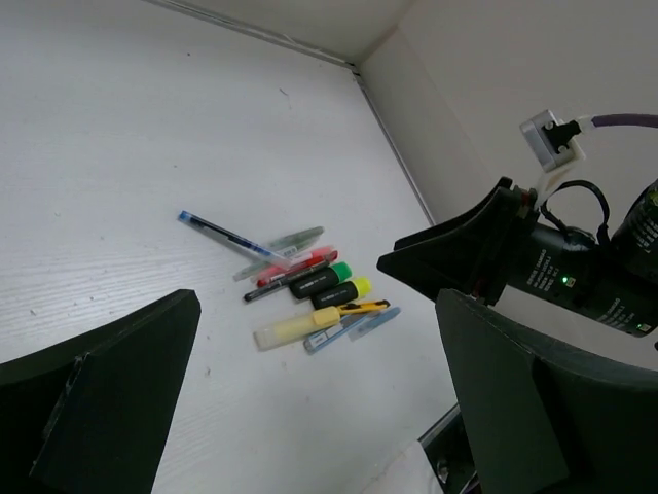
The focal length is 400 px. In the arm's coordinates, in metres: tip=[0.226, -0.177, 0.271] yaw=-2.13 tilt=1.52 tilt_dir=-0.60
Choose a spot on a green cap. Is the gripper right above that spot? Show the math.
Green cap: at (341, 268)
Where the gripper would land: (114, 424)
Offset right in the picture ≈ 0.228 m
Offset up in the picture ≈ 0.233 m
Picture right, in the arm's axes = (cos(yaw), sin(yaw)) = (cos(-2.13), sin(-2.13)) = (-0.531, -0.848)
Picture up, in the arm's axes = (-sin(yaw), cos(yaw)) = (0.848, -0.531)
Move = offset right × picture right + offset up × picture up = 0.228 × (-0.531, -0.848) + 0.233 × (0.848, -0.531) = (0.077, -0.317) m
Goal = tip + move = (0.226, -0.177) + (0.077, -0.317) = (0.303, -0.494) m
Length of the move = √(0.077² + (-0.317)²) = 0.326 m
Lined up (within 0.02 m)? 0.326 ≥ 0.02, so no
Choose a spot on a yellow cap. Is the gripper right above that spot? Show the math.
Yellow cap: at (362, 283)
Where the gripper would land: (114, 424)
Offset right in the picture ≈ 0.267 m
Offset up in the picture ≈ 0.224 m
Picture right, in the arm's axes = (cos(yaw), sin(yaw)) = (cos(-2.13), sin(-2.13)) = (-0.531, -0.848)
Picture up, in the arm's axes = (-sin(yaw), cos(yaw)) = (0.848, -0.531)
Move = offset right × picture right + offset up × picture up = 0.267 × (-0.531, -0.848) + 0.224 × (0.848, -0.531) = (0.048, -0.345) m
Goal = tip + move = (0.226, -0.177) + (0.048, -0.345) = (0.274, -0.522) m
Length of the move = √(0.048² + (-0.345)²) = 0.348 m
Lined up (within 0.02 m)? 0.348 ≥ 0.02, so no
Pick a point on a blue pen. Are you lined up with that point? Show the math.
Blue pen: at (265, 254)
Where the gripper would land: (114, 424)
Offset right in the picture ≈ 0.112 m
Offset up in the picture ≈ 0.209 m
Picture right, in the arm's axes = (cos(yaw), sin(yaw)) = (cos(-2.13), sin(-2.13)) = (-0.531, -0.848)
Picture up, in the arm's axes = (-sin(yaw), cos(yaw)) = (0.848, -0.531)
Move = offset right × picture right + offset up × picture up = 0.112 × (-0.531, -0.848) + 0.209 × (0.848, -0.531) = (0.118, -0.206) m
Goal = tip + move = (0.226, -0.177) + (0.118, -0.206) = (0.344, -0.383) m
Length of the move = √(0.118² + (-0.206)²) = 0.237 m
Lined up (within 0.02 m)? 0.237 ≥ 0.02, so no
